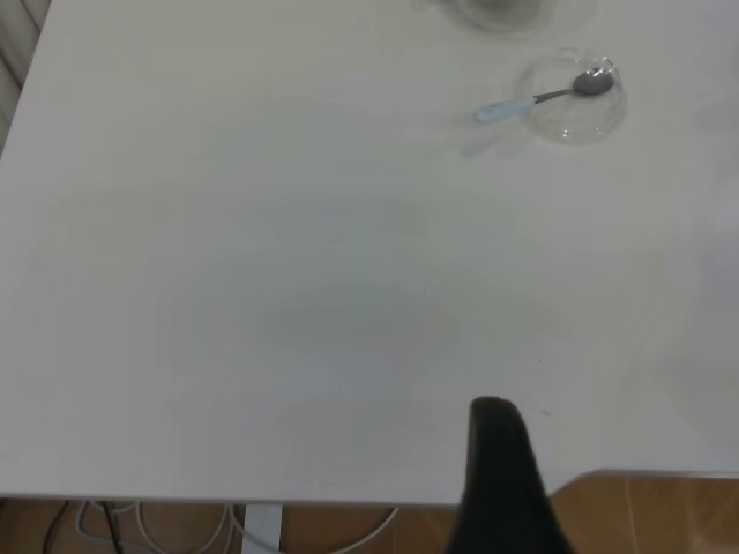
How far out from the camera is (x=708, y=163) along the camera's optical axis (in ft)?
1.81

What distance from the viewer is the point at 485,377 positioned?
480 mm

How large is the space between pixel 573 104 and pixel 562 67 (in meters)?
0.04

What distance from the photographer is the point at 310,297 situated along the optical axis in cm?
50.6

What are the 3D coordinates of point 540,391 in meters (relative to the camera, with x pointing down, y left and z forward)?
(0.072, -0.110, 0.476)

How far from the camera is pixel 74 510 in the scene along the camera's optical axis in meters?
1.34

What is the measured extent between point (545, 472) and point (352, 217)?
227 millimetres

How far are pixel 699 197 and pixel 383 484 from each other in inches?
12.54

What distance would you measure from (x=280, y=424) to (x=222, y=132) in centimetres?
24.3

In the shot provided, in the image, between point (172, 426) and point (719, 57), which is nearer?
point (172, 426)

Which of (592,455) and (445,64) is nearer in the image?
(592,455)

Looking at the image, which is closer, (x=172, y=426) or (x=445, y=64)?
(x=172, y=426)

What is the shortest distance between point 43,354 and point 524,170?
375mm

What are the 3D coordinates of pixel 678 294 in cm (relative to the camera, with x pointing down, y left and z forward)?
(0.7, -21.3, 50.5)

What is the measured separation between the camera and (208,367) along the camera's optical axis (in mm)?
485

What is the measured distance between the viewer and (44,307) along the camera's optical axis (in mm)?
504

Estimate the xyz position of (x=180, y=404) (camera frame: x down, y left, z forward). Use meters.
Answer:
(0.080, 0.131, 0.474)

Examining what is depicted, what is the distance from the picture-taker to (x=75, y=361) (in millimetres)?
487

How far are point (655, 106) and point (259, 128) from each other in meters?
0.32

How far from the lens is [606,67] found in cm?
59.0

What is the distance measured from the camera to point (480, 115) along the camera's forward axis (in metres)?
0.57
